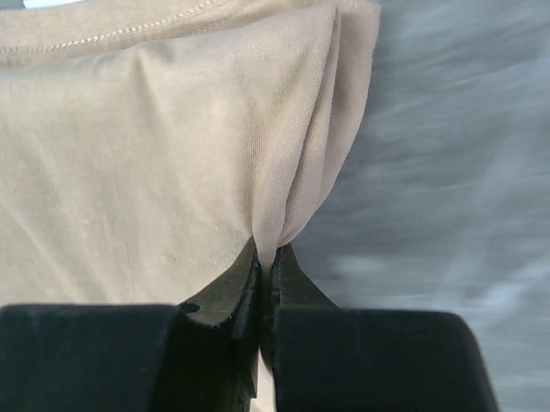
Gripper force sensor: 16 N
Query: Between the point at (247, 18) and the point at (105, 205), which is further from where the shot was taken?
Result: The point at (105, 205) is farther.
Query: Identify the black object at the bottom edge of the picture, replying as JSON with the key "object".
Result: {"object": "gripper"}
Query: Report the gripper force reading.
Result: 16 N
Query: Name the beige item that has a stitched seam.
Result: a piece of fabric
Query: what is distance of the point at (295, 186) to the camera
Result: About 0.127 meters from the camera.
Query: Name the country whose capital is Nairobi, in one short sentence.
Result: Nairobi is the capital of Kenya.
Query: What is the distance between the camera and the tan cloth near (292, 172)?
Result: The tan cloth near (292, 172) sits about 0.121 meters away.
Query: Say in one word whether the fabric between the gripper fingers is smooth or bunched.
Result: Bunched
